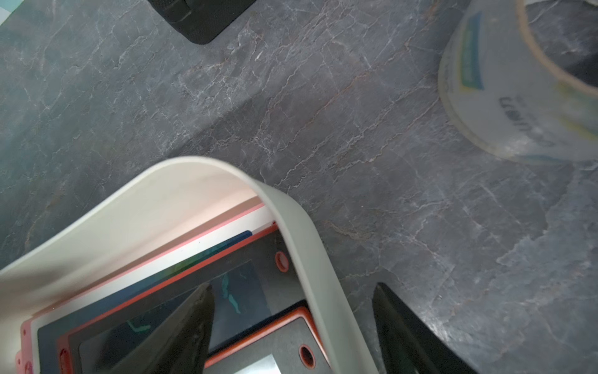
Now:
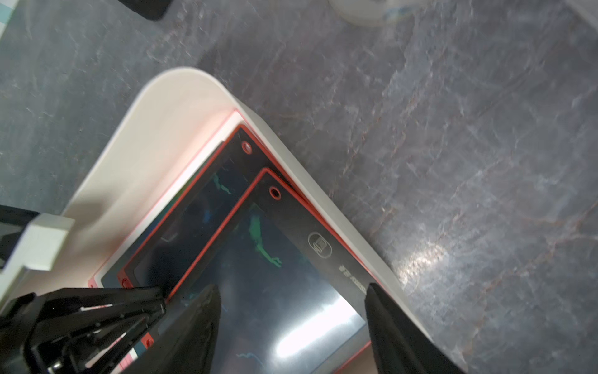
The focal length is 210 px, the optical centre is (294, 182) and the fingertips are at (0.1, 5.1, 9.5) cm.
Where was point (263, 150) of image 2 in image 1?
[300, 285]
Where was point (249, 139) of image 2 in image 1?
[287, 253]
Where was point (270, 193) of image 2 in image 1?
[299, 351]
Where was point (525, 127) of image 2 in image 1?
out of view
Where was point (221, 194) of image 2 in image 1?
[226, 306]
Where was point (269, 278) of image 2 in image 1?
out of view
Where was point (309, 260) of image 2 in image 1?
out of view
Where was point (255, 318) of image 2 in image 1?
out of view
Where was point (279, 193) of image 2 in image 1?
[314, 359]
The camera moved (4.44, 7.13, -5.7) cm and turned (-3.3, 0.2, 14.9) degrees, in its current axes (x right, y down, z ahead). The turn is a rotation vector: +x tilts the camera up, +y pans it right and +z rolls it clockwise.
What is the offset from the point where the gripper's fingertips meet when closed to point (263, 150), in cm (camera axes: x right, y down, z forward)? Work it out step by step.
Same point in image 1: (300, 285)
Lens distortion: small
Without the rotation = (300, 285) rotated by (3.3, -0.2, -14.9) degrees = (323, 266)
Disparity in y = 266 - 150 = 116 px
Pixels from centre = 266 - 182 = 84 px
Depth = (focal length * move down - pixels from centre * move ahead) / disparity = (210 * 7.13 - 84 * (-5.7)) / 116 = (1497.3 - (-478.8)) / 116 = 1976.1 / 116 = 17.0 cm
Right of the camera: about -2.5 cm
Down from the camera: about -2.4 cm
Offset = (right, down, depth) - fingertips = (-2.5, -2.4, 17.0) - (0.1, 5.1, 9.5) = (-2.6, -7.5, 7.5) cm
Between the fingers? no
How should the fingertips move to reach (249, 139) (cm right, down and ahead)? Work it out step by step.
Same point in image 1: (287, 253)
Lens distortion: small
Without the rotation = (287, 253) rotated by (3.3, -0.2, -14.9) degrees = (303, 239)
Disparity in y = 239 - 139 = 100 px
Pixels from centre = 239 - 182 = 57 px
Depth = (focal length * move down - pixels from centre * move ahead) / disparity = (210 * 7.13 - 57 * (-5.7)) / 100 = (1497.3 - (-324.9)) / 100 = 1822.2 / 100 = 18.2 cm
Right of the camera: about -3.9 cm
Down from the camera: about -3.5 cm
Offset = (right, down, depth) - fingertips = (-3.9, -3.5, 18.2) - (0.1, 5.1, 9.5) = (-4.0, -8.6, 8.7) cm
Between the fingers? no
